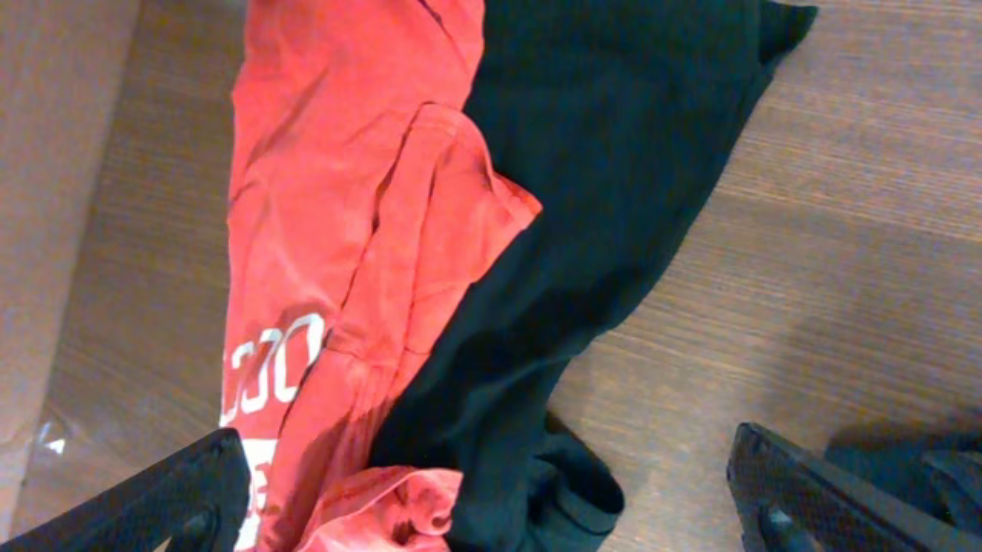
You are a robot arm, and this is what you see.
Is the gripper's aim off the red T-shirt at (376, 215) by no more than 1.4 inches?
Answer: nope
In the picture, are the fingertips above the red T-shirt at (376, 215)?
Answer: nope
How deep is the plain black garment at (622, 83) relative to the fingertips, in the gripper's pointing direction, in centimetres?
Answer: 23.6 centimetres
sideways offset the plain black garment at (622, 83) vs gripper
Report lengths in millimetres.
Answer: right: 75 millimetres
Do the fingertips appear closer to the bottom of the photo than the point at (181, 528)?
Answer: nope
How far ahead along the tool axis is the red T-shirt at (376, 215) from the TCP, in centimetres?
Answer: 21.2 centimetres
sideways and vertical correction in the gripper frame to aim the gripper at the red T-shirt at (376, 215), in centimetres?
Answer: left: 6.8 centimetres; down: 2.6 centimetres
